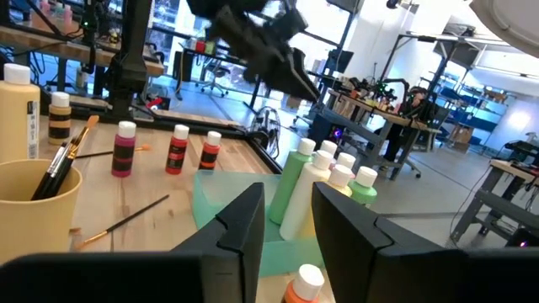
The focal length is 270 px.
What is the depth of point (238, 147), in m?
0.798
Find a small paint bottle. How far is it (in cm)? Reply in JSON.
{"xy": [178, 140], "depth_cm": 53.2}
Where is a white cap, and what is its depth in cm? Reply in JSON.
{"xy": [307, 283], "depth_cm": 25.8}
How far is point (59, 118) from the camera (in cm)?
50.9
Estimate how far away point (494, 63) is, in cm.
492.7
